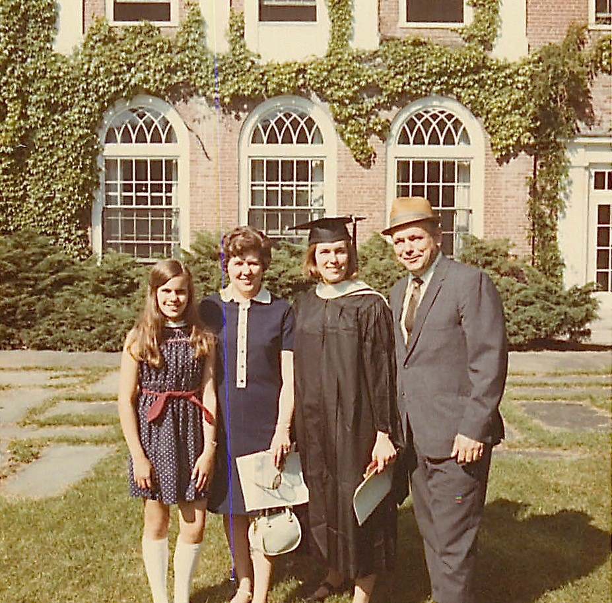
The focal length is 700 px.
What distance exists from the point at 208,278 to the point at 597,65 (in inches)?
94.5

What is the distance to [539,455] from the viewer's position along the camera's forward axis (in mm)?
3916

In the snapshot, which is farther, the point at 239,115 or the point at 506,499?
the point at 239,115

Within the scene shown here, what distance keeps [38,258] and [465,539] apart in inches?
103

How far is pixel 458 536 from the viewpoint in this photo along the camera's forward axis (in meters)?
2.16

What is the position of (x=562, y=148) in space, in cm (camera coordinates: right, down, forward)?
(156, -93, 428)

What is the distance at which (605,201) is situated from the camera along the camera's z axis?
12.9ft

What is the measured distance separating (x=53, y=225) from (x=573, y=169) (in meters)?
2.94

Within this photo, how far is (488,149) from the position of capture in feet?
13.7

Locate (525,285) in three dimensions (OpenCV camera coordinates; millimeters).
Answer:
(1300, -96, 4156)

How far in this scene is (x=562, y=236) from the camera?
393 cm

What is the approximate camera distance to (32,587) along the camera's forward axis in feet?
7.94

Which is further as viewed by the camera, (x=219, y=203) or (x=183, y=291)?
(x=219, y=203)

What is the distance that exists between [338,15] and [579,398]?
9.50 feet

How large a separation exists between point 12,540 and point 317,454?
132 cm

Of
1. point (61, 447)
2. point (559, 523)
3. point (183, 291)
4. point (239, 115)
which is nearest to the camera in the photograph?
point (183, 291)

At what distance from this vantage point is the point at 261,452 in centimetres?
230

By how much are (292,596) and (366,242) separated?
178 cm

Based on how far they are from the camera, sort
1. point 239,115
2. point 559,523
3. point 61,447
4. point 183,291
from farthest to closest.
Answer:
1. point 239,115
2. point 61,447
3. point 559,523
4. point 183,291

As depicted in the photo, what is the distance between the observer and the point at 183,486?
88.2 inches

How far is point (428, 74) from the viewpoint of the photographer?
15.2 ft

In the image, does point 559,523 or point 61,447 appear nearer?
point 559,523

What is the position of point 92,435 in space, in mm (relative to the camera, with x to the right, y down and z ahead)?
(-1189, 743, 3906)
